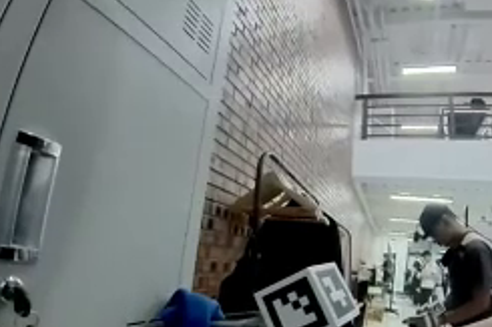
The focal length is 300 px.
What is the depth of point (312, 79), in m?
2.462
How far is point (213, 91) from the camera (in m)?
0.457
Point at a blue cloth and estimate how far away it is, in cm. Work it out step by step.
Position in the image: (189, 313)
Edge pixels: (161, 323), (216, 320)
Span in the image = sqrt((216 - 161)**2 + (323 - 320)**2) = 55 px
Real span ~ 6.5 cm
Depth = focal length * real span / span in the image = 300 * 6.5 / 55 = 35.5 cm
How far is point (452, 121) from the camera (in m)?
4.086
